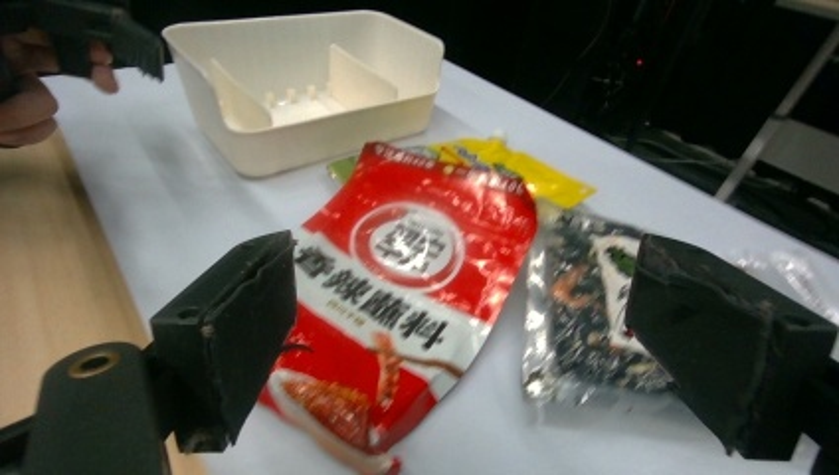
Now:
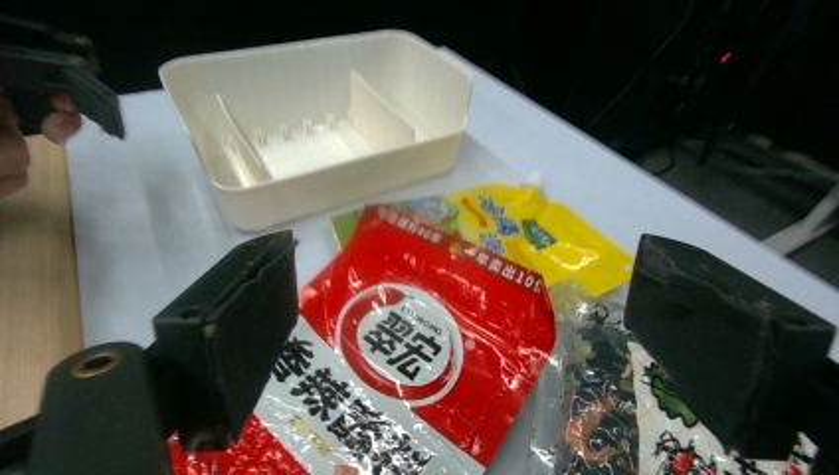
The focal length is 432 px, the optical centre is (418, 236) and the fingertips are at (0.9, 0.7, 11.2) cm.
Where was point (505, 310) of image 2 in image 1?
[496, 215]
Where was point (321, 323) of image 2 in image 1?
[338, 238]
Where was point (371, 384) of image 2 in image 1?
[388, 279]
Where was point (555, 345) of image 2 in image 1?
[535, 236]
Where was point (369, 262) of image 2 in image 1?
[373, 188]
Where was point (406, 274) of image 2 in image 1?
[408, 194]
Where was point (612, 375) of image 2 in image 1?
[581, 254]
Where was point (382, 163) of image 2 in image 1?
[371, 116]
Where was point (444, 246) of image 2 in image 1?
[438, 170]
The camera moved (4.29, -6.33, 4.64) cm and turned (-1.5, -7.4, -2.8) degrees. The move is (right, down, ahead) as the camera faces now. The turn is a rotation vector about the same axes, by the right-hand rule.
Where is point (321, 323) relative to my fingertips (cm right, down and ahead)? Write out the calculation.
Match in image 1: (338, 238)
Lens distortion: small
With the camera's turn undone = (338, 238) rotated by (1.5, 7.4, 2.8) degrees = (395, 224)
Parallax in y = 224 − 323 = -99 px
Pixels from centre = 224 − 236 = -12 px
Depth = (focal length × move down − pixels from centre × move ahead) ÷ parallax = (432 × (-6.33) − (-12) × 4.64) ÷ (-99) = (-2734.56 − (-55.68)) ÷ (-99) = -2678.88 ÷ (-99) = 27.1 cm
Right of the camera = (x − centre x) × depth ÷ focal length = (321 − 418) × 27.1 ÷ 432 = -6.1 cm
Down from the camera = (y − centre y) × depth ÷ focal length = (323 − 236) × 27.1 ÷ 432 = 5.5 cm
From the fingertips = (right, down, depth) − fingertips = (-6.1, 5.5, 27.1) − (0.9, 0.7, 11.2) = (-7.0, 4.8, 15.9) cm
If I closed now, would that point be between the fingertips? no
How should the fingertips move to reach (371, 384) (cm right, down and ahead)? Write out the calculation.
Match in image 1: (388, 279)
Lens distortion: small
With the camera's turn undone = (388, 279) rotated by (1.5, 7.4, 2.8) degrees = (442, 267)
Parallax in y = 267 − 384 = -117 px
Pixels from centre = 267 − 236 = 31 px
Depth = (focal length × move down − pixels from centre × move ahead) ÷ parallax = (432 × (-6.33) − 31 × 4.64) ÷ (-117) = (-2734.56 − 143.84) ÷ (-117) = -2878.4 ÷ (-117) = 24.6 cm
Right of the camera = (x − centre x) × depth ÷ focal length = (371 − 418) × 24.6 ÷ 432 = -2.7 cm
Down from the camera = (y − centre y) × depth ÷ focal length = (384 − 236) × 24.6 ÷ 432 = 8.4 cm
From the fingertips = (right, down, depth) − fingertips = (-2.7, 8.4, 24.6) − (0.9, 0.7, 11.2) = (-3.6, 7.7, 13.4) cm
If I closed now, would that point be between the fingertips? no
